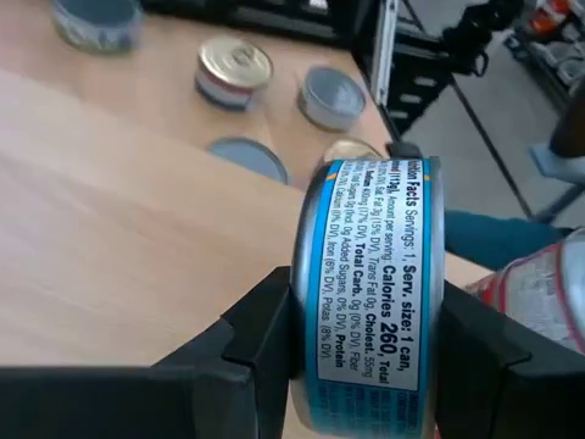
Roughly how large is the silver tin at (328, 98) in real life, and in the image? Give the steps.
Real size ≈ 8.3 cm
Opposite edges: (302, 85), (360, 114)
Apparent size = √((360 − 302)² + (114 − 85)²) = 65 px
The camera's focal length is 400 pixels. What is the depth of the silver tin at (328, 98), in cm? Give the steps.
Depth = focal length × real size / apparent size = 400 × 8.3 / 65 = 51.1 cm
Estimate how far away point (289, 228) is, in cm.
22.6
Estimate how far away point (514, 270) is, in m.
0.171
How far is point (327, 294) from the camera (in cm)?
8.9
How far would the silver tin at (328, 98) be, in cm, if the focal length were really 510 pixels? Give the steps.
Depth = focal length × real size / apparent size = 510 × 8.3 / 65 = 65.1 cm
